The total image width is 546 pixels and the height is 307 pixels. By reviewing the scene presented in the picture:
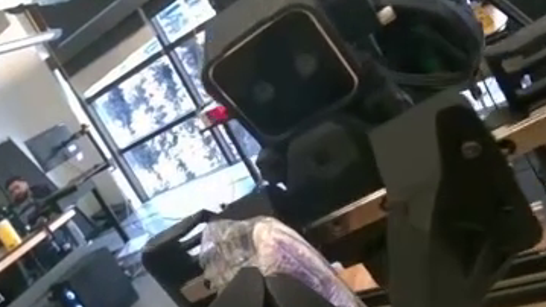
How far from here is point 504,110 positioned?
6.79 inches

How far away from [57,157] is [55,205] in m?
0.795

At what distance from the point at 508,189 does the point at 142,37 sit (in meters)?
5.052

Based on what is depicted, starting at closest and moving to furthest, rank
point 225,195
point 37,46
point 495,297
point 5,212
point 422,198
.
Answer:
1. point 422,198
2. point 495,297
3. point 5,212
4. point 225,195
5. point 37,46

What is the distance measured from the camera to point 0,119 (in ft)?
14.462

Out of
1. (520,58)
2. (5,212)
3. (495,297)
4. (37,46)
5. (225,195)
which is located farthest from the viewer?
(37,46)

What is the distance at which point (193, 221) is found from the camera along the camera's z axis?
19.2 centimetres

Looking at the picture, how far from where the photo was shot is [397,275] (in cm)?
12.2

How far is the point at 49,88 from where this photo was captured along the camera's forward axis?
4.934 meters

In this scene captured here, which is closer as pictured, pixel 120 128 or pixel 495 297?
pixel 495 297

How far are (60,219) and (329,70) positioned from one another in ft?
11.947

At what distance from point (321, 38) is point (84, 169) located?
4.650m

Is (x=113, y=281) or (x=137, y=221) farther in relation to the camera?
(x=137, y=221)

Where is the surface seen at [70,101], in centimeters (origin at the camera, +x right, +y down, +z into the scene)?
(-215.1, -55.9, 507.6)

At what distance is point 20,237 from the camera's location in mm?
3257

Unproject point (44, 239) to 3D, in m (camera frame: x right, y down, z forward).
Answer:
(-1.656, 0.620, 3.379)

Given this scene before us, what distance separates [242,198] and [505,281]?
0.499 metres

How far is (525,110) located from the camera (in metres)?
0.167

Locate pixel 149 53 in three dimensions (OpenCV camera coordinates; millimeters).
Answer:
(-1243, -994, 4911)

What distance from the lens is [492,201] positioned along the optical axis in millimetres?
153

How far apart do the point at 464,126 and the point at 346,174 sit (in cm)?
4.7

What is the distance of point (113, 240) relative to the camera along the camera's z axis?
14.669 feet
